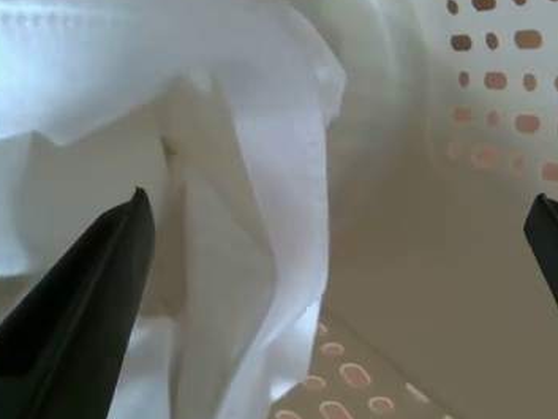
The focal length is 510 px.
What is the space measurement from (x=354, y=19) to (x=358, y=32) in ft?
0.034

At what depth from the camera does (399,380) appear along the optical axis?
31.2cm

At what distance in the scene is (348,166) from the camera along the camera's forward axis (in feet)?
1.496

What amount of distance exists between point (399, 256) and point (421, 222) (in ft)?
0.121

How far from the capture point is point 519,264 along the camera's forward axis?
13.58 inches

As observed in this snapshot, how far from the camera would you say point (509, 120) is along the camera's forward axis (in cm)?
38.8

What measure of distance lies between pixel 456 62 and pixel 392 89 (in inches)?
2.22

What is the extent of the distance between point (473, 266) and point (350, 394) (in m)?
0.136

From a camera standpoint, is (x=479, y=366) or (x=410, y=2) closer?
(x=479, y=366)

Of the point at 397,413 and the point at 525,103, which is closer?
the point at 397,413

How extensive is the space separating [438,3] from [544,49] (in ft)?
0.305

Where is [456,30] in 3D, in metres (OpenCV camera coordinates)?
(0.142, -0.142, 0.407)

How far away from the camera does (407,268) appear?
38.8 centimetres

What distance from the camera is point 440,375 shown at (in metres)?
0.308

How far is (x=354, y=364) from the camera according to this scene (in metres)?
0.325

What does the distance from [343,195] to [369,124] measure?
0.067 metres

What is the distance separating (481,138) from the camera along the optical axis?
40.7 cm

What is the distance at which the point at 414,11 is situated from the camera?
420 mm

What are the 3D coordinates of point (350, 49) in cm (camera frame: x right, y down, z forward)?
(6.0, -13.3, 43.0)

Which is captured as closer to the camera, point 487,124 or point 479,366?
point 479,366

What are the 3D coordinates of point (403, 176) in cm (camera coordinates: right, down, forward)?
(11.1, -2.9, 44.7)
